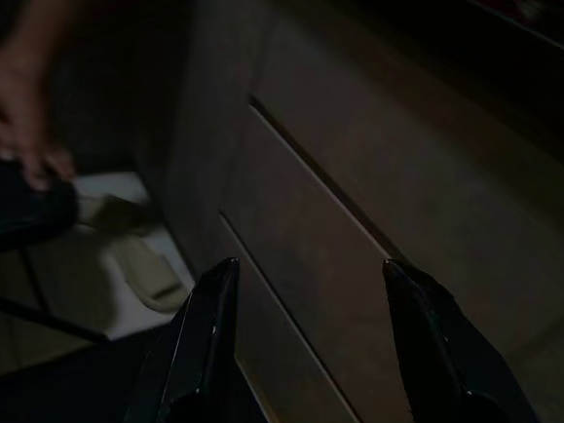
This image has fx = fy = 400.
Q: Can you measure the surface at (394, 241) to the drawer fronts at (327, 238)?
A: 10.5 centimetres
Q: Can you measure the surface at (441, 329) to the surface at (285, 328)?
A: 57.8 centimetres
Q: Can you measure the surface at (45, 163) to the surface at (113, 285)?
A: 40.0 centimetres
